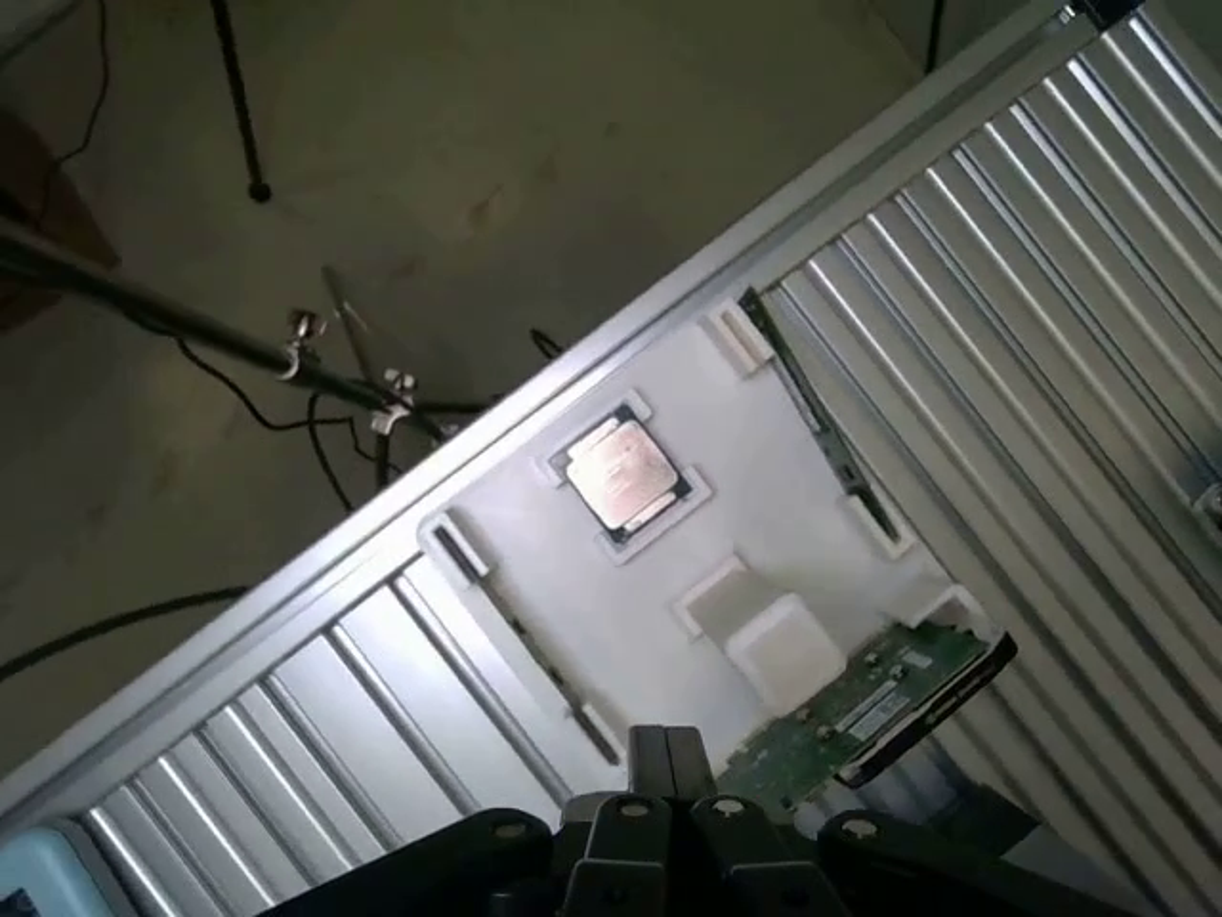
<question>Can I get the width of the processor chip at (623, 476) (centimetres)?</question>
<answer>roughly 4.5 centimetres</answer>
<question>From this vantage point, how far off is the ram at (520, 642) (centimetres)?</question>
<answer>That's 34.1 centimetres.</answer>
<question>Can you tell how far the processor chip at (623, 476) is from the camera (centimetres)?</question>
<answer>Looks like 35.2 centimetres.</answer>
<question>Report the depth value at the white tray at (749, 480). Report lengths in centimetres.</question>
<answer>Maybe 36.7 centimetres.</answer>
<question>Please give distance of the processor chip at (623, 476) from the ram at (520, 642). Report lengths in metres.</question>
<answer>0.089 metres</answer>
